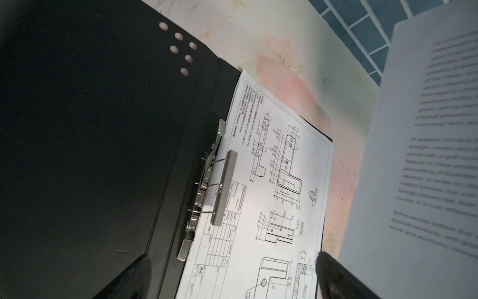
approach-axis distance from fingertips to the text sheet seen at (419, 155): 78 millimeters
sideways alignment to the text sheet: Right by 177 millimeters
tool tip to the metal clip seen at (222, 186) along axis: 74 millimeters
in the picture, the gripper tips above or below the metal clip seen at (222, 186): Below
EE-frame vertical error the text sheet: Up by 23 millimeters
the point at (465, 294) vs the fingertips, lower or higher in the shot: Lower
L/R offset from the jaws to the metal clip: Left by 8 millimeters
